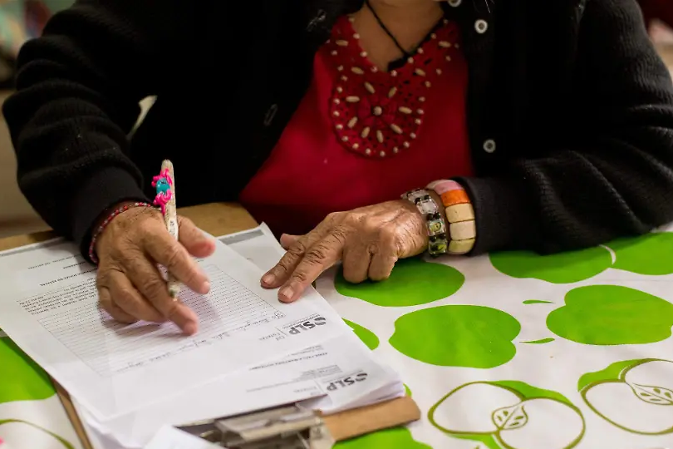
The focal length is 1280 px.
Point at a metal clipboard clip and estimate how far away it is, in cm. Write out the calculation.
Pixel: (272, 434)
Opposite edges: (184, 428), (331, 440)
Size in pixels = √((331 - 184)² + (440 - 428)²) = 147 px
True size ≈ 9.8 cm
Depth = focal length · true size / size in pixels = 1280 · 9.8 / 147 = 85.3 cm
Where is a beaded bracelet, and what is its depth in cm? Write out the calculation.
Pixel: (457, 214)
Opposite edges: (447, 180), (468, 253)
Size in pixels = √((468 - 447)² + (253 - 180)²) = 76 px
True size ≈ 6.5 cm
Depth = focal length · true size / size in pixels = 1280 · 6.5 / 76 = 109.5 cm
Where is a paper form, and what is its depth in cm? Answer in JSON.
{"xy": [135, 350], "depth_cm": 94.2}
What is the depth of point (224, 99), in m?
1.26
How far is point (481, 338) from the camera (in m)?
0.97
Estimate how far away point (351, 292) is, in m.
1.04
